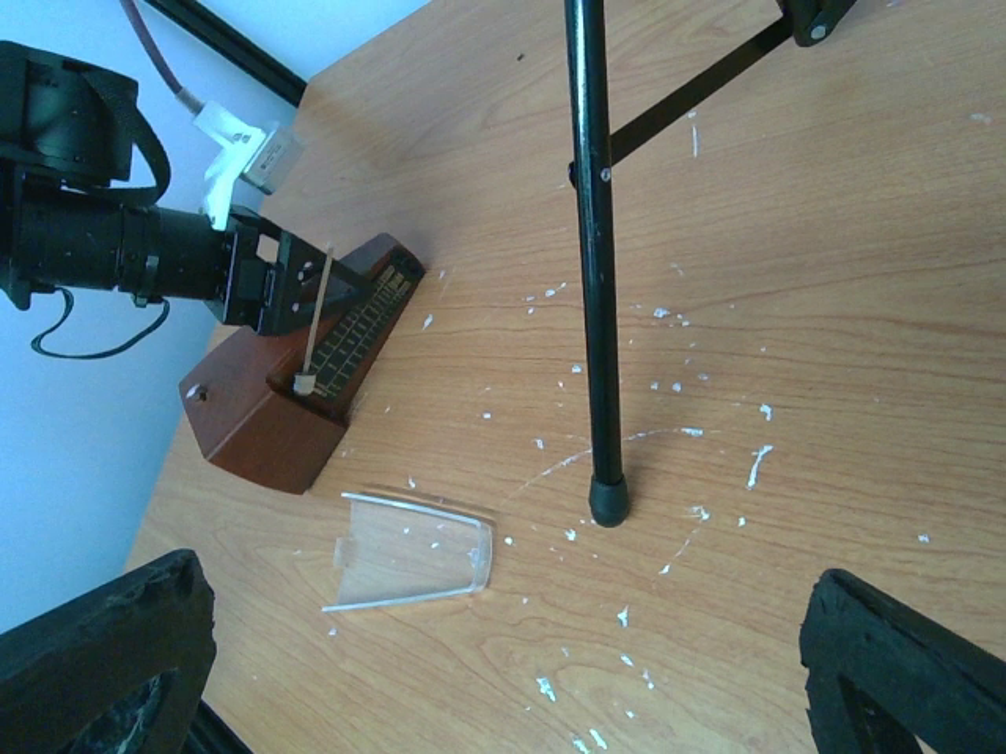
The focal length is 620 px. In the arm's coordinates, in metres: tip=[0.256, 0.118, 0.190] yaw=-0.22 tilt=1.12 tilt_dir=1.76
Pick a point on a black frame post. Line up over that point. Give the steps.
Black frame post: pixel (609, 451)
Spot straight below the gripper: (842, 648)
Offset right in the picture ≈ -0.067 m
Offset up in the picture ≈ 0.081 m
Picture right, in the arm's axes = (cos(yaw), sin(yaw)) = (cos(-0.22), sin(-0.22)) = (0.976, -0.218)
Picture up, in the arm's axes = (-sin(yaw), cos(yaw)) = (0.218, 0.976)
Move = offset right × picture right + offset up × picture up = -0.067 × (0.976, -0.218) + 0.081 × (0.218, 0.976) = (-0.048, 0.094) m
New position = tip + move = (0.256, 0.118) + (-0.048, 0.094) = (0.208, 0.212) m
Distance to move = √((-0.048)² + 0.094²) = 0.106 m
Lined up before moving (within 0.02 m)? 0.106 ≥ 0.02, so no
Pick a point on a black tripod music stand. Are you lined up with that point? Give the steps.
Black tripod music stand: pixel (602, 329)
Spot straight below the gripper: (842, 648)
Offset right in the picture ≈ -0.042 m
Offset up in the picture ≈ 0.116 m
Picture right, in the arm's axes = (cos(yaw), sin(yaw)) = (cos(-0.22), sin(-0.22)) = (0.976, -0.218)
Picture up, in the arm's axes = (-sin(yaw), cos(yaw)) = (0.218, 0.976)
Move = offset right × picture right + offset up × picture up = -0.042 × (0.976, -0.218) + 0.116 × (0.218, 0.976) = (-0.016, 0.122) m
New position = tip + move = (0.256, 0.118) + (-0.016, 0.122) = (0.240, 0.240) m
Distance to move = √((-0.016)² + 0.122²) = 0.123 m
Lined up (within 0.02 m)? 0.123 ≥ 0.02, so no
